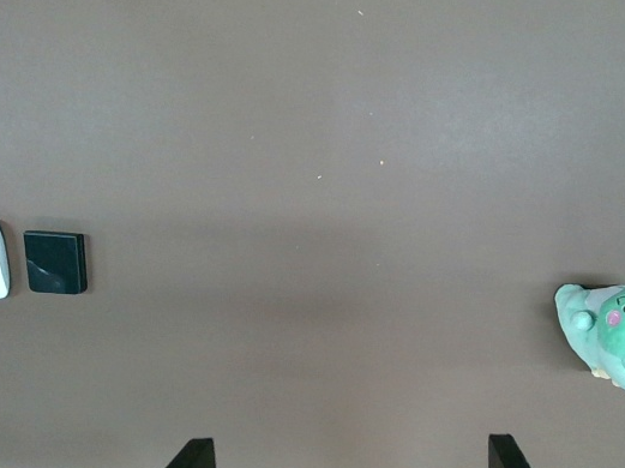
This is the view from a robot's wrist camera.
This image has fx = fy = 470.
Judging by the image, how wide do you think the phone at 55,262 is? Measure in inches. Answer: 3.0 in, roughly.
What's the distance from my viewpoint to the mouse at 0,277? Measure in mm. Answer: 632 mm.
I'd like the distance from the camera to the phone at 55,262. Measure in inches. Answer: Estimated at 24.5 in.
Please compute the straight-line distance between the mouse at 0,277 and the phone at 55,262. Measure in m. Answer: They're about 0.086 m apart.
